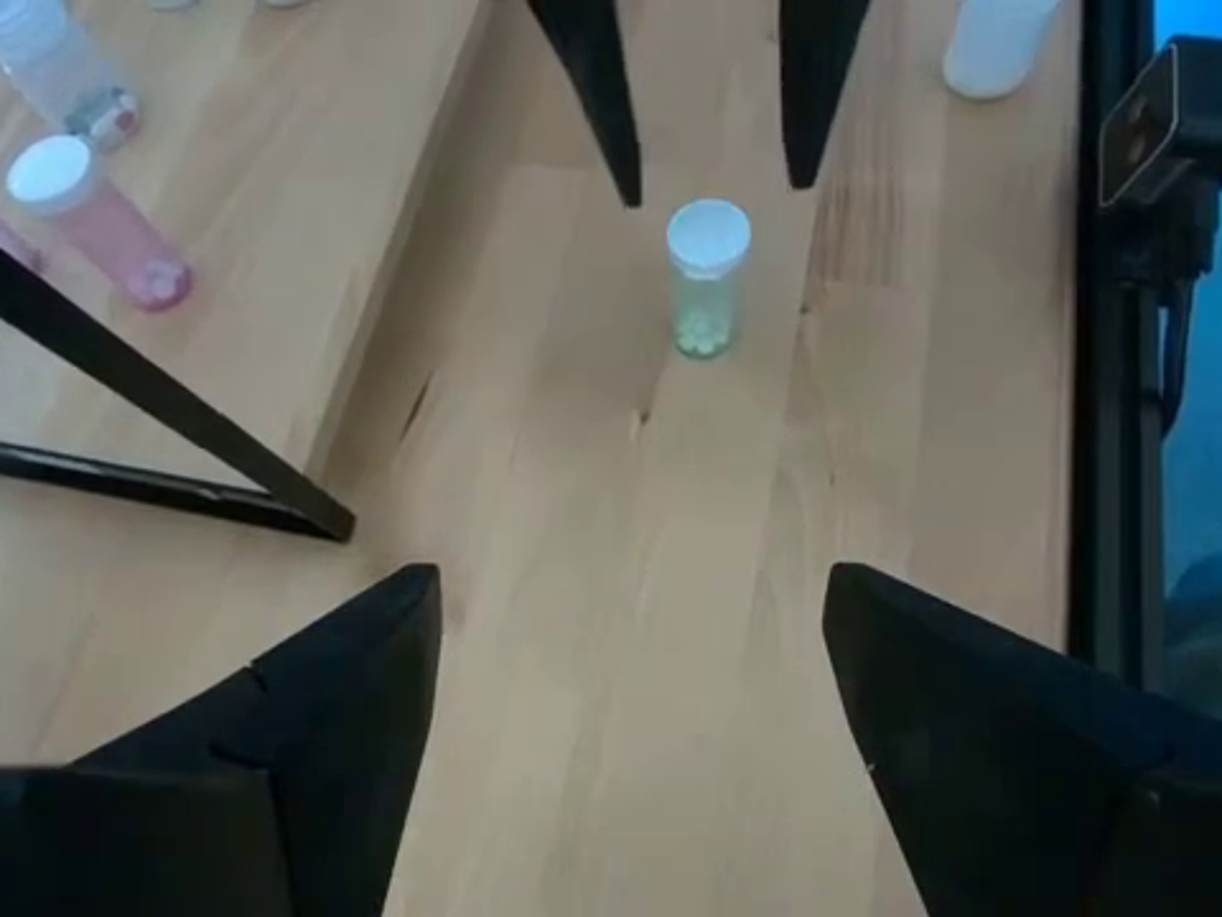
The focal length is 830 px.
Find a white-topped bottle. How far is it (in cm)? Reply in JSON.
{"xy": [57, 187], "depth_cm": 24.7}
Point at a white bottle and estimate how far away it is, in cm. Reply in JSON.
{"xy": [986, 49], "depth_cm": 32.2}
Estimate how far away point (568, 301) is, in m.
0.331
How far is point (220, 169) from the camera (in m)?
0.325
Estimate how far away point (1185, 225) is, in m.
0.266
